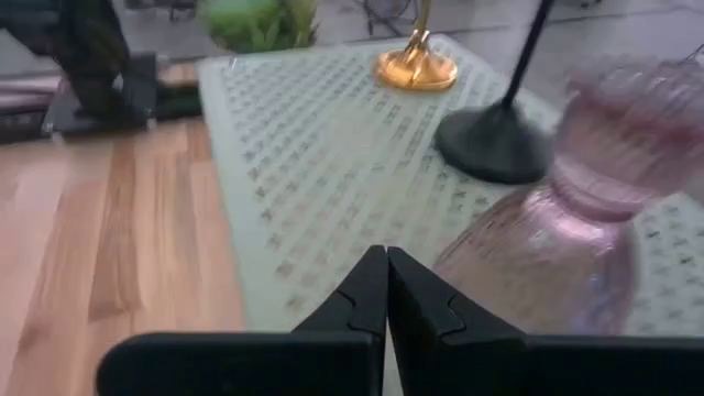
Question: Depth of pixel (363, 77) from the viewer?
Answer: 27.2 centimeters

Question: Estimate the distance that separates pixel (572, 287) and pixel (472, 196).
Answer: 8.3 centimeters

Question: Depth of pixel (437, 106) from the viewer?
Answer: 24.6 centimeters

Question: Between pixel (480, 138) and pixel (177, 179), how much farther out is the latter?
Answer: 20.6 centimeters

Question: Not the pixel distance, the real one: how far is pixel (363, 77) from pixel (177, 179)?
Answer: 25.4 centimeters

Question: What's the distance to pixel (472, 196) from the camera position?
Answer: 18.1 centimeters

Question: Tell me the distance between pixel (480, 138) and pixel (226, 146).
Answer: 14.2 centimeters

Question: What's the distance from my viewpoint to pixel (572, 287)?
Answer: 10.3 centimeters

